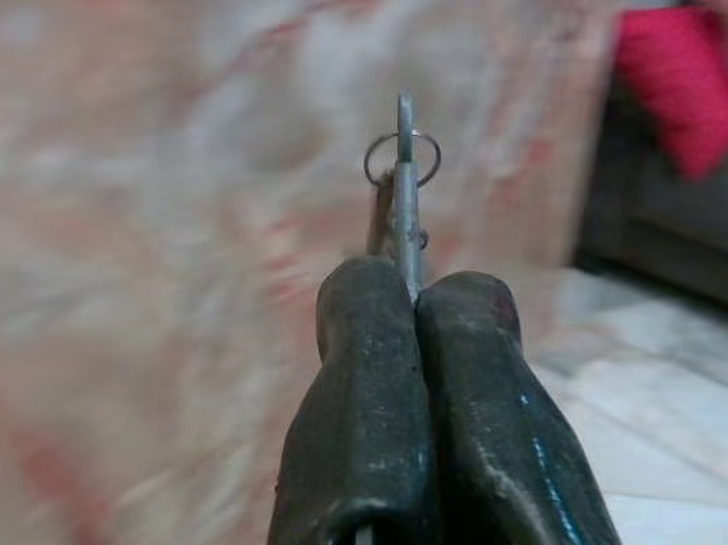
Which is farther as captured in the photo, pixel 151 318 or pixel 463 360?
pixel 151 318

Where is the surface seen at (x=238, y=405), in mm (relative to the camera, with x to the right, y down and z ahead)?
(-76, 81, 337)

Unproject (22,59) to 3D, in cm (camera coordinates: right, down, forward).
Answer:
(-11.4, -7.1, 18.4)

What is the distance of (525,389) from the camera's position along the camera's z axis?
64 millimetres

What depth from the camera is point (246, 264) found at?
0.30 m

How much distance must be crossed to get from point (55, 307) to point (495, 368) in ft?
0.69

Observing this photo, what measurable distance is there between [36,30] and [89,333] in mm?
120

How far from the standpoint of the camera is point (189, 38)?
22.9 centimetres

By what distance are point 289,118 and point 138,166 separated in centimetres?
8.7

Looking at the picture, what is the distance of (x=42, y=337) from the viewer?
22.3cm

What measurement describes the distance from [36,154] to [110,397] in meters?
0.12

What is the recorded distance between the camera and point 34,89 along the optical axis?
0.19m

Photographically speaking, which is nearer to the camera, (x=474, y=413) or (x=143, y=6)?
(x=474, y=413)

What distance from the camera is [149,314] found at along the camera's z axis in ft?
0.85

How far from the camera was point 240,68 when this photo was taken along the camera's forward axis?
9.96 inches

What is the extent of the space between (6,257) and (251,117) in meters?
0.12

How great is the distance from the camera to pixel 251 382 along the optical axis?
34.0cm

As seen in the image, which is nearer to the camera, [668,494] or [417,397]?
[417,397]

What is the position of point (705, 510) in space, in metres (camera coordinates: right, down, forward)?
(0.562, 0.392, 0.903)

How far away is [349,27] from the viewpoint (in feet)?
0.98

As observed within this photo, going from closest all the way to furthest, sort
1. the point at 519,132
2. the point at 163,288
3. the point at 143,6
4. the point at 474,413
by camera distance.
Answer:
the point at 474,413, the point at 143,6, the point at 163,288, the point at 519,132

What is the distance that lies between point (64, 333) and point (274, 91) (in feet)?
0.48

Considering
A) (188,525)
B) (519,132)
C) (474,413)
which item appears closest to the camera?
(474,413)
